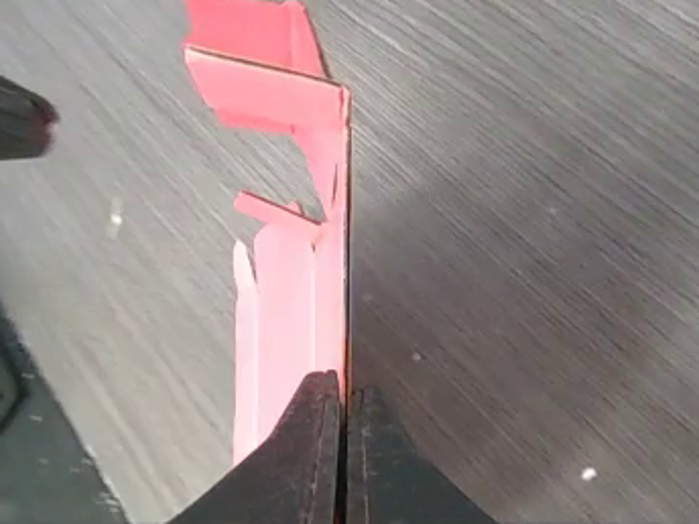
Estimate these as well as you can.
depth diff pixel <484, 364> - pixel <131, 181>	-0.126 meters
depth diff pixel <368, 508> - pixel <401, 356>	-0.237 meters
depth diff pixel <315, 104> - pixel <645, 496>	-0.123 meters
